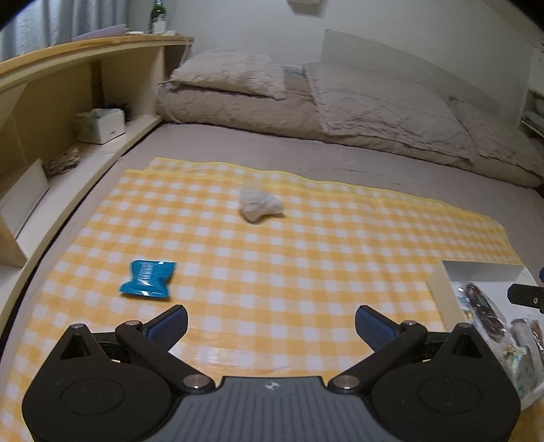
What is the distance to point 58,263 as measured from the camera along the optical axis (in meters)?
0.272

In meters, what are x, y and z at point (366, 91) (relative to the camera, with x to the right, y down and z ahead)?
(0.338, -0.564, 0.739)

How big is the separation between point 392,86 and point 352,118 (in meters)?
0.337

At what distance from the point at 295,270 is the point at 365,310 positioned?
0.760 ft

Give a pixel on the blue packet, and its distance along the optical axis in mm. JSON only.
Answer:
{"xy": [148, 279], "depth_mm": 276}

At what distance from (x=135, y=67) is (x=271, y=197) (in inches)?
26.92

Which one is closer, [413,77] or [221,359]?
[221,359]

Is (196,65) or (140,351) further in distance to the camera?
(196,65)

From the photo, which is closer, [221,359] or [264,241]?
[221,359]

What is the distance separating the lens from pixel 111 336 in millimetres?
83

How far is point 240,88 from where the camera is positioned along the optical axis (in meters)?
0.685

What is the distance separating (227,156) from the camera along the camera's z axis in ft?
1.893

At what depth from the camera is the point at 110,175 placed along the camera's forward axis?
0.446 m

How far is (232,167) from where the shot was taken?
1.708ft

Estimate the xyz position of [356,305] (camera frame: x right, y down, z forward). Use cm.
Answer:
(11.5, 7.7, 32.7)

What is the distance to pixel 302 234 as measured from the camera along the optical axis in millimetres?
417

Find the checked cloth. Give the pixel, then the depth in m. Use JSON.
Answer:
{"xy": [272, 258], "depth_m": 0.367}

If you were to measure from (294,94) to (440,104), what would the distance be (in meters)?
0.661

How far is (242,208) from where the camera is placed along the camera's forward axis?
40.7 centimetres
